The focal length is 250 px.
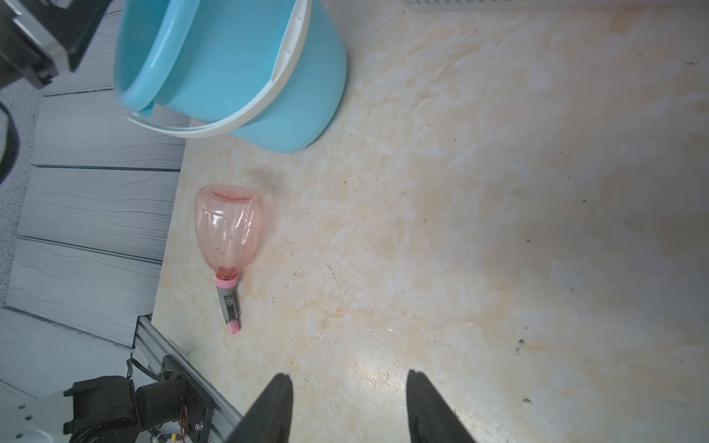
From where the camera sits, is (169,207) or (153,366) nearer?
(153,366)

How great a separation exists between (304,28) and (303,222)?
0.604 feet

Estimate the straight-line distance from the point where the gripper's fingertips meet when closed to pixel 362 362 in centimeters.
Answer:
16.6

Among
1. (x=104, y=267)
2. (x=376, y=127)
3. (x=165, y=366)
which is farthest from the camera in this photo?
(x=104, y=267)

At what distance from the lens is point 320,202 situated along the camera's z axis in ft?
0.999

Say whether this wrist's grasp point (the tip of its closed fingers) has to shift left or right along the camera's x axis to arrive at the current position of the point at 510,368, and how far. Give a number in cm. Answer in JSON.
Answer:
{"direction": "right", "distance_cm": 11.5}

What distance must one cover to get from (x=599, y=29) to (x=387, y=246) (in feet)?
0.689

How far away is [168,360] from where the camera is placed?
459mm

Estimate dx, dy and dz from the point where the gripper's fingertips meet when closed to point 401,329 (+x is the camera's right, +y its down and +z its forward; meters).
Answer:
(0.047, 0.030, 0.132)

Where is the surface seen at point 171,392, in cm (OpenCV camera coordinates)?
(-28.4, 23.4, 39.6)

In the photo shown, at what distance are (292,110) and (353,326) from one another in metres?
0.218

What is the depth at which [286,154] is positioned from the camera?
1.161ft

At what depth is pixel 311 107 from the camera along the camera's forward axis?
0.880 feet

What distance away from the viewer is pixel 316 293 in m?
0.292

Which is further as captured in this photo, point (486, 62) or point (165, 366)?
point (165, 366)

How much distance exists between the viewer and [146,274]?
23.23 inches

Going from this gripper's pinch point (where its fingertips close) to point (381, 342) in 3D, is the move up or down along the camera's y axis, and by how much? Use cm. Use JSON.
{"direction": "down", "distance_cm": 4.4}

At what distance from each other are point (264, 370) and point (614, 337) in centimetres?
34.3

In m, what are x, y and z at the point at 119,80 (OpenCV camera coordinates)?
(-0.219, -0.138, 0.236)

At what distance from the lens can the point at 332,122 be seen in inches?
12.19

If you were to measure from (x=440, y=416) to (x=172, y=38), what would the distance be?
9.47 inches

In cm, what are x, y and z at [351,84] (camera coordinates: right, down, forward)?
(0.3, -16.9, 29.8)

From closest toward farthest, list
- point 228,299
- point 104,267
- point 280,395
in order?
point 280,395 < point 228,299 < point 104,267

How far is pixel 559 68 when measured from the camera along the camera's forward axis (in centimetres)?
18.3

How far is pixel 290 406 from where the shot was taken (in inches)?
3.61

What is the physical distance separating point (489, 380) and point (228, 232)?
12.01 inches

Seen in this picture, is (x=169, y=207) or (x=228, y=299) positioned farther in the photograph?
(x=169, y=207)
